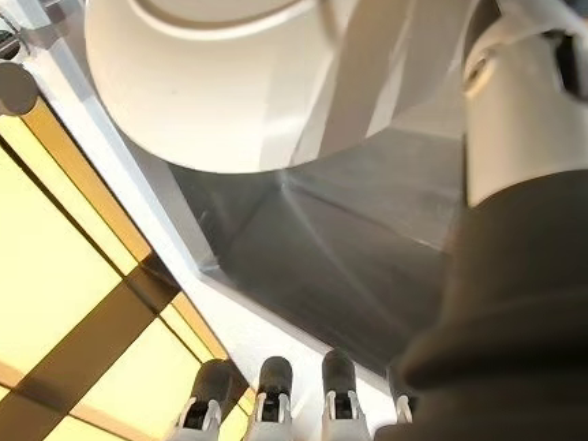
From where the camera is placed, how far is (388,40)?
15.3 centimetres

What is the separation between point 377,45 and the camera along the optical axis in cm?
15.3

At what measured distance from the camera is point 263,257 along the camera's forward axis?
0.649 m

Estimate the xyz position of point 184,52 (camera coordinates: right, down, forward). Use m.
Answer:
(-0.042, -0.065, 0.173)

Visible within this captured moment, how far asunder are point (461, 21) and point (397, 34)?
0.023 m

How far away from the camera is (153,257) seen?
2.536 ft

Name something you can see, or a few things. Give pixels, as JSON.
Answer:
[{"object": "white plate", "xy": [238, 40]}]

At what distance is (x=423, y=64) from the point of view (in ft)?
0.510

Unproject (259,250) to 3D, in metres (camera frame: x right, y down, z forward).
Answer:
(-0.053, 0.048, 0.659)

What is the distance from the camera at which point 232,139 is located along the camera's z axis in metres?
0.170

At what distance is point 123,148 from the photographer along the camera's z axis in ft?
1.608

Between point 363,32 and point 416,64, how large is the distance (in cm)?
2.2

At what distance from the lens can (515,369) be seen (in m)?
0.049
